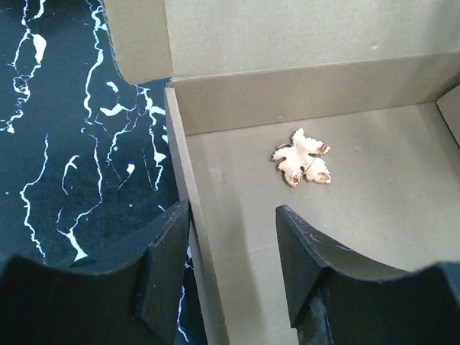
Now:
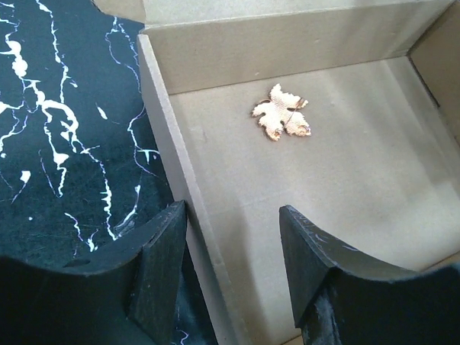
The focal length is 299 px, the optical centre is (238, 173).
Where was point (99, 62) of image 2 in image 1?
hidden
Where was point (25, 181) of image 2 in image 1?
[130, 172]
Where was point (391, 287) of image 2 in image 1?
on the gripper
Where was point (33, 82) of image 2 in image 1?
[144, 89]
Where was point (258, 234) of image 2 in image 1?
hidden
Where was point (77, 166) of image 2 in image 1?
[172, 165]
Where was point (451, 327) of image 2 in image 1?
on the gripper
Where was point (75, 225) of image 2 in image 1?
hidden
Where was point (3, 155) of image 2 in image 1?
[115, 148]
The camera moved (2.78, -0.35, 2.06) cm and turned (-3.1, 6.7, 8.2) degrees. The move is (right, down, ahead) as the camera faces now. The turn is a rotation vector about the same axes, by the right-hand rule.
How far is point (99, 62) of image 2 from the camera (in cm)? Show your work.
Same point in image 1: hidden, so can't triangulate
Estimated depth ~ 20.8 cm
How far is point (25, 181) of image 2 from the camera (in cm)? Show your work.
Same point in image 1: (130, 172)
Lens distortion: small
With the camera's turn undone = (130, 172) rotated by (3.1, -6.7, -8.2) degrees = (88, 174)
Shift in x = 88 - 25 = 63 px
Pixels from centre = 88 - 238 = -150 px
Depth = (focal length * move right - pixels from centre * move ahead) / shift = (299 * 2.78 - (-150) * 2.06) / 63 = (831.22 - (-309)) / 63 = 1140.22 / 63 = 18.1 cm
